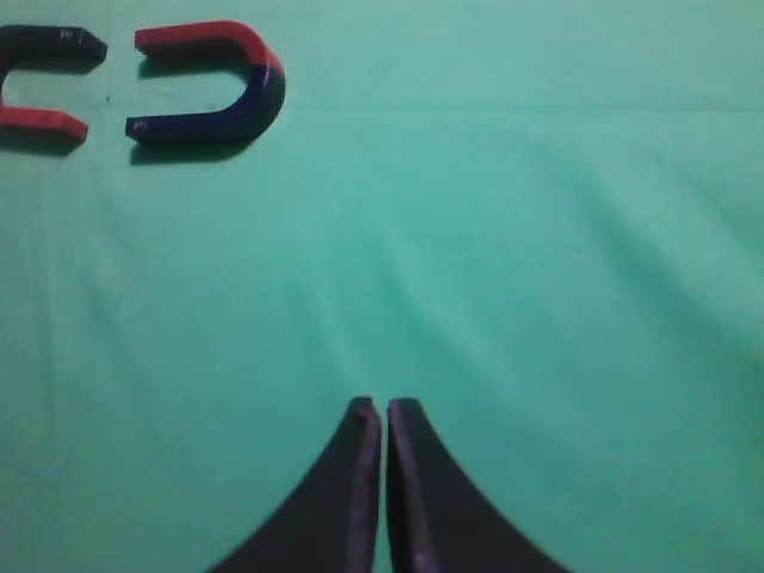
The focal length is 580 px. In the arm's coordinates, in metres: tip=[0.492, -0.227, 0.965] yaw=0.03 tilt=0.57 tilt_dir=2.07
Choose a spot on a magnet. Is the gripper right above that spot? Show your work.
Magnet: at (265, 93)
Where the gripper would land: (470, 343)
Error right in the image ≈ -0.102 m
Error up in the image ≈ 0.129 m
Image right, in the arm's axes = (cos(yaw), sin(yaw)) = (cos(0.03), sin(0.03)) = (1.000, 0.030)
Image up, in the arm's axes = (-sin(yaw), cos(yaw)) = (-0.030, 1.000)
Move = error right * image right + error up * image up = -0.102 * (1.000, 0.030) + 0.129 * (-0.030, 1.000) = (-0.106, 0.126) m
Goal = tip + move = (0.492, -0.227) + (-0.106, 0.126) = (0.386, -0.101) m
Length of the move = sqrt((-0.106)^2 + 0.126^2) = 0.165 m
Lined up (within 0.02 m)? 0.165 >= 0.02, so no
